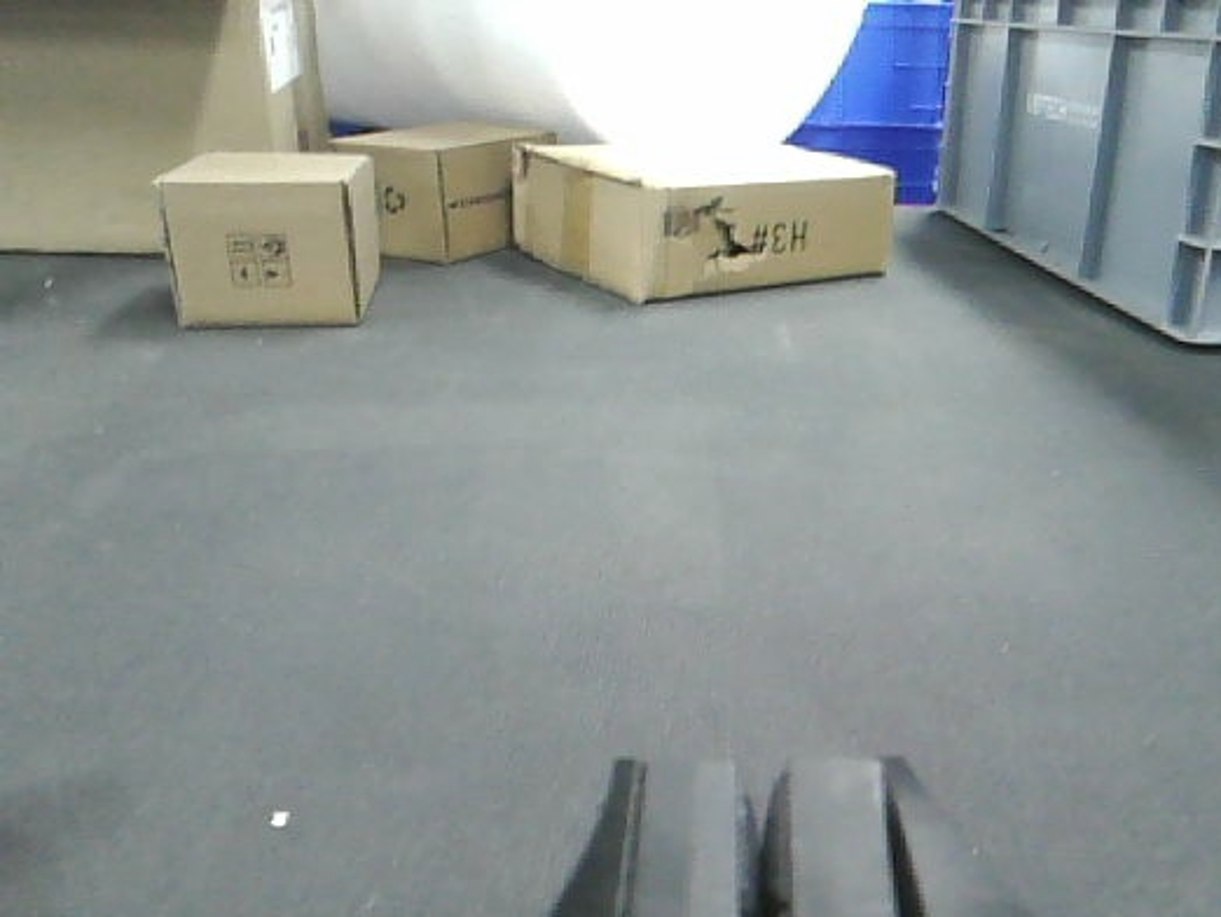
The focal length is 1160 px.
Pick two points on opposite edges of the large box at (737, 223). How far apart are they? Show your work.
True span: about 34.0 cm
Edges: (515, 223), (890, 223)
Span in pixels = 890 - 515 = 375 px
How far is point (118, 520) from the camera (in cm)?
53.8
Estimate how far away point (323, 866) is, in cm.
33.1
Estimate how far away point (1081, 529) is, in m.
0.551
